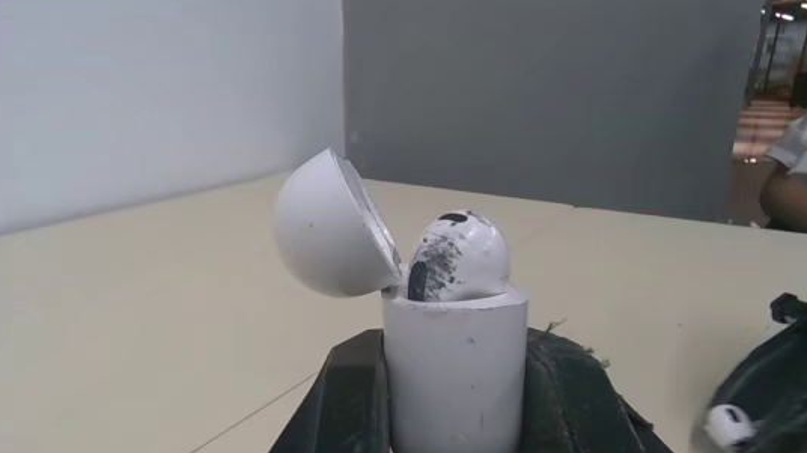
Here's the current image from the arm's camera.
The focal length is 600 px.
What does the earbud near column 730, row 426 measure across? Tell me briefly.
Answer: About 1.7 cm.
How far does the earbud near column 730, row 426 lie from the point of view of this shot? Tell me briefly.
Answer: It's 22.9 cm away.
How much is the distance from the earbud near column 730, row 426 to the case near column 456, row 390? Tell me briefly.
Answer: Roughly 20.0 cm in a straight line.
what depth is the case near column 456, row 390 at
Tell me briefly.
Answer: Roughly 7.5 cm from the viewpoint.
